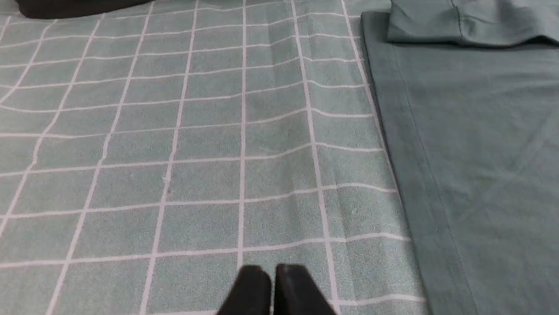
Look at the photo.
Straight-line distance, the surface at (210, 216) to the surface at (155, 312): 69 millimetres.
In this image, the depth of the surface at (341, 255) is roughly 291 millimetres.
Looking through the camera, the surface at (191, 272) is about 290 millimetres away.
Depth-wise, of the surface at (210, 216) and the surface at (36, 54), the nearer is the surface at (210, 216).
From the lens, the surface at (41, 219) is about 329 millimetres away.
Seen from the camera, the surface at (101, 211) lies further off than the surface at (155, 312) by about 59 millimetres.
